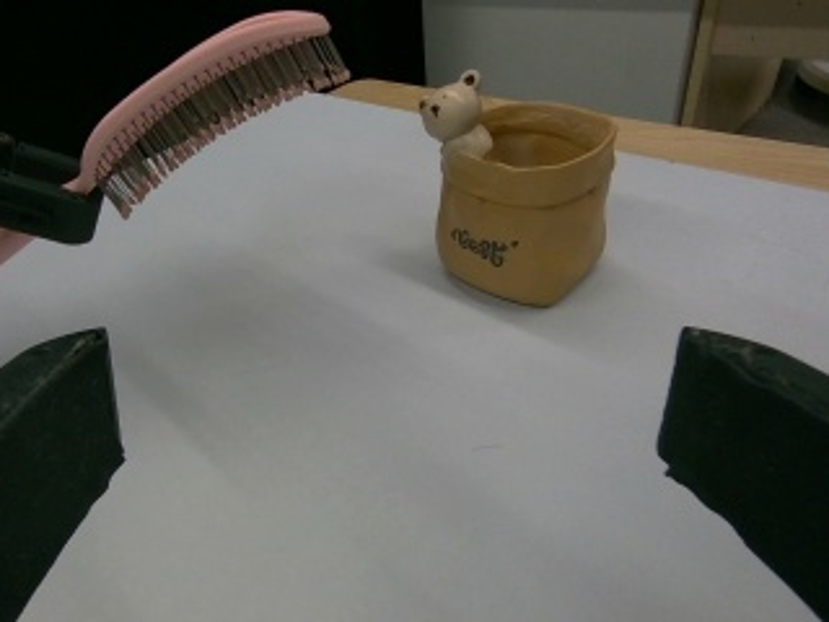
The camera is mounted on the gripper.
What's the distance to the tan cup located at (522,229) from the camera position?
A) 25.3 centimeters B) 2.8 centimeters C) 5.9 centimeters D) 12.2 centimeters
A) 25.3 centimeters
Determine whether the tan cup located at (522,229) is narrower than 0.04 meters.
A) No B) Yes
A) No
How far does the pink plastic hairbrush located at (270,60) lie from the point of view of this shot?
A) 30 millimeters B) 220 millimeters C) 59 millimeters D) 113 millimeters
B) 220 millimeters
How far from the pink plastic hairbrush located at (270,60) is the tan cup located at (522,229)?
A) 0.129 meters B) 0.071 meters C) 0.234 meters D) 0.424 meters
A) 0.129 meters
